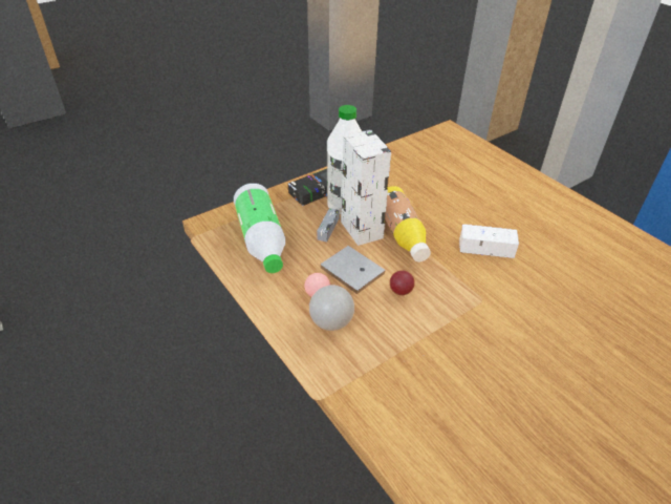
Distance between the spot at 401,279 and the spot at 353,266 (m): 0.096
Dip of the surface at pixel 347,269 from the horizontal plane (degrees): 0
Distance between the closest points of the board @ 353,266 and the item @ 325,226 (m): 0.039
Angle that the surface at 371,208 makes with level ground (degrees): 90
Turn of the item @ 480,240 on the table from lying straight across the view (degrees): 9
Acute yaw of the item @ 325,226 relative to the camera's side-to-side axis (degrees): 72
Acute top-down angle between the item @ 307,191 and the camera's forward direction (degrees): 54
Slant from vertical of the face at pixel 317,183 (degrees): 89
